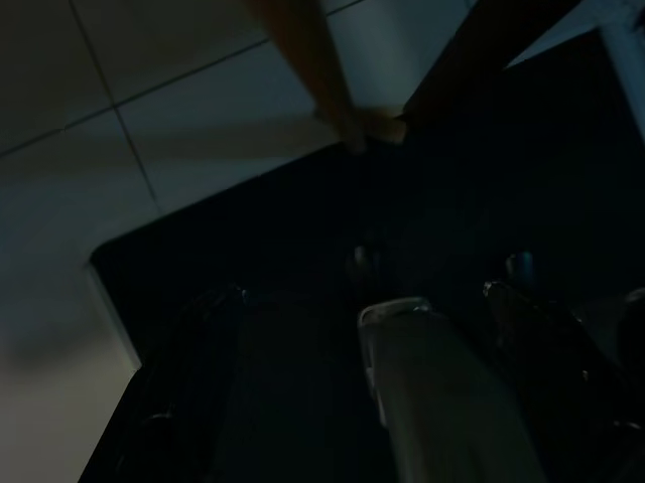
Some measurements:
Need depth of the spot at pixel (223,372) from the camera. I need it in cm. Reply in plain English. Along the camera's viewing axis, the spot at pixel (223,372) is 8.9 cm out.
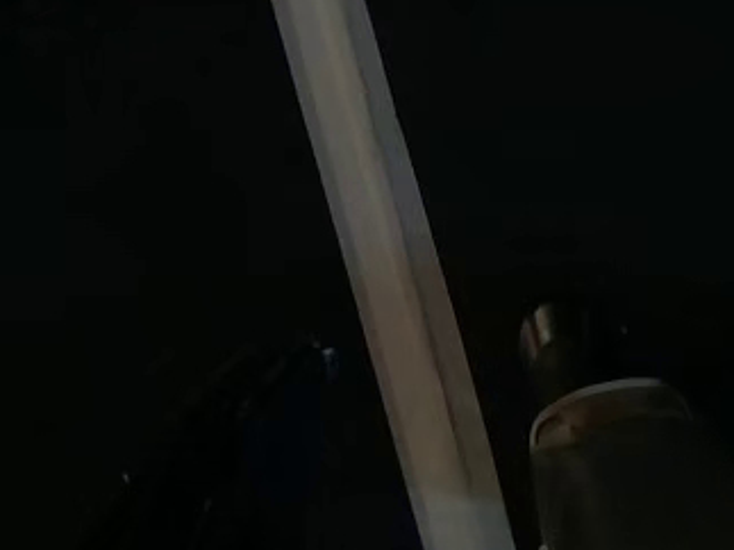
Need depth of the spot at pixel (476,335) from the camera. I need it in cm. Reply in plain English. Along the camera's viewing axis, the spot at pixel (476,335) is 63.6 cm out.
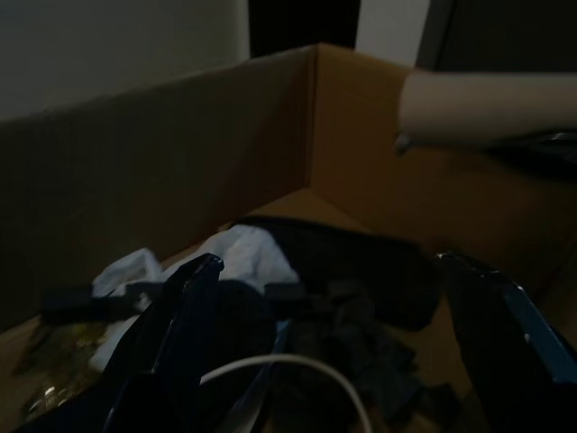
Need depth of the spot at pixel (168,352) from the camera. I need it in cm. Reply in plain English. Along the camera's viewing axis, the spot at pixel (168,352) is 6.8 cm out.
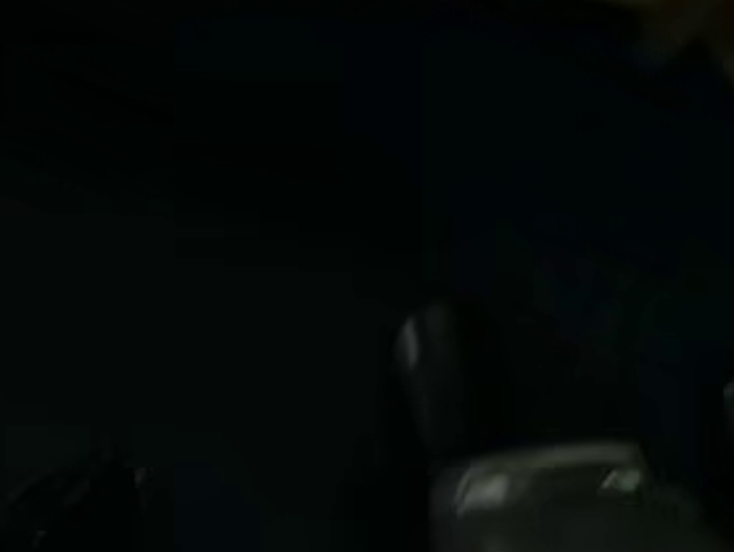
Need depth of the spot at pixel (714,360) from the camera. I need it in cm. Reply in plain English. Along the camera's viewing axis, the spot at pixel (714,360) is 65.7 cm out.
